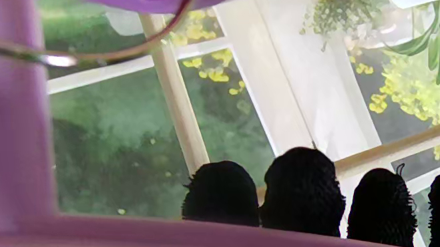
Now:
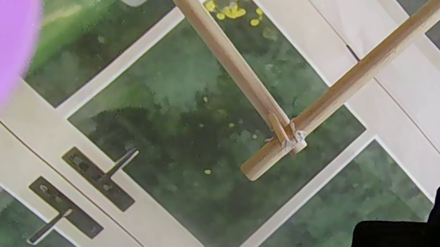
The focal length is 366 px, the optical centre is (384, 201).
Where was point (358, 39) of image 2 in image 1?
[325, 139]
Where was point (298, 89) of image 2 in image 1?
[250, 164]
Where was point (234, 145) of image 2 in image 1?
[161, 194]
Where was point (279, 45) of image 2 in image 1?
[248, 119]
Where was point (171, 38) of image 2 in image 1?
[143, 75]
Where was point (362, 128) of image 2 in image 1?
hidden
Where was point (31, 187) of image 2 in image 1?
out of view
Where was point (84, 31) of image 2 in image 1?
[58, 36]
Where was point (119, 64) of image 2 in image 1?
[78, 78]
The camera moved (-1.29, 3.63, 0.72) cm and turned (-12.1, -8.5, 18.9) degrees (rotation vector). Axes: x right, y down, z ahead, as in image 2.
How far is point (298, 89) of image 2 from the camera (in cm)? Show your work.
Same point in image 1: (250, 164)
Lens distortion: small
With the camera's turn undone = (250, 164) rotated by (12.1, 8.5, -18.9) degrees = (288, 125)
Shift in y = 125 - 89 = 36 px
Pixels from centre = 125 - 201 = -76 px
Depth = (focal length · move down - pixels from centre · move ahead) / shift = (366 · 3.63 - (-76) · 0.72) / 36 = (1328.58 - (-54.72)) / 36 = 1383.3 / 36 = 38.4 cm
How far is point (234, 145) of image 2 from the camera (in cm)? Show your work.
Same point in image 1: (161, 194)
Lens distortion: small
With the camera's turn undone = (161, 194) rotated by (12.1, 8.5, -18.9) degrees = (225, 180)
Shift in y = 180 - 145 = 35 px
Pixels from centre = 180 - 201 = -21 px
Depth = (focal length · move down - pixels from centre · move ahead) / shift = (366 · 3.63 - (-21) · 0.72) / 35 = (1328.58 - (-15.12)) / 35 = 1343.7 / 35 = 38.4 cm
